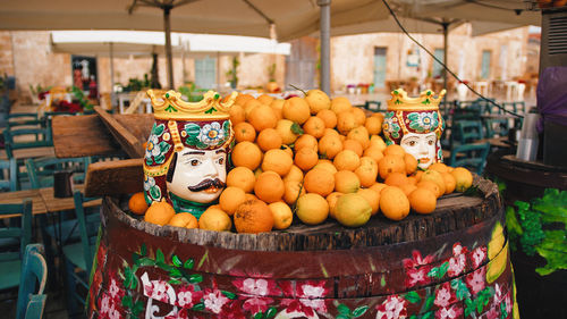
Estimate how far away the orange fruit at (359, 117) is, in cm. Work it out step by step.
Opposite edges: (355, 106), (363, 124)
True span ≈ 8.3 cm
Span in the image = √((363 - 355)² + (124 - 106)²) = 20 px
Focal length ≈ 440 px
Depth = focal length × true span / span in the image = 440 × 8.3 / 20 = 182.6 cm
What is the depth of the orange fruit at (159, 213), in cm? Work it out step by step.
Opposite edges: (144, 213), (175, 213)
True span ≈ 8.9 cm
Span in the image = 175 - 144 = 31 px
Depth = focal length × true span / span in the image = 440 × 8.9 / 31 = 126.3 cm
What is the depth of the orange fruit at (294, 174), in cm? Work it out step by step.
Opposite edges: (296, 165), (284, 180)
True span ≈ 6.3 cm
Span in the image = √((296 - 284)² + (180 - 165)²) = 19 px
Depth = focal length × true span / span in the image = 440 × 6.3 / 19 = 145.9 cm
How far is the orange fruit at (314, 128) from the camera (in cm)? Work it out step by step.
Opposite edges: (305, 122), (325, 130)
True span ≈ 8.2 cm
Span in the image = √((325 - 305)² + (130 - 122)²) = 22 px
Depth = focal length × true span / span in the image = 440 × 8.2 / 22 = 164.0 cm
